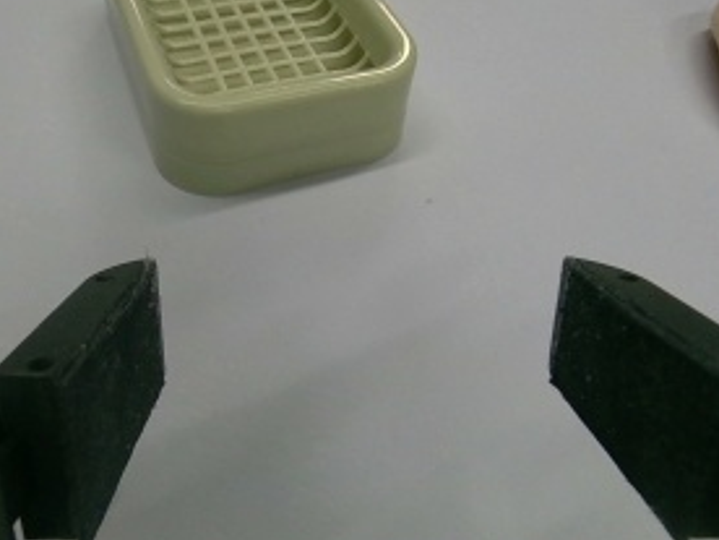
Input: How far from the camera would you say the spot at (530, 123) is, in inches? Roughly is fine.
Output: 8 in
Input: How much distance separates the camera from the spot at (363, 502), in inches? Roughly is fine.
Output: 5 in
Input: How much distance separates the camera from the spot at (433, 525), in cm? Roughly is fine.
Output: 13 cm
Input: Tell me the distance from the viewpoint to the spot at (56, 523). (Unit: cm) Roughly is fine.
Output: 6 cm
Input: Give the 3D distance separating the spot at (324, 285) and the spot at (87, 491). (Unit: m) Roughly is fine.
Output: 0.10 m
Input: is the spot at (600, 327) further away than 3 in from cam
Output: Yes
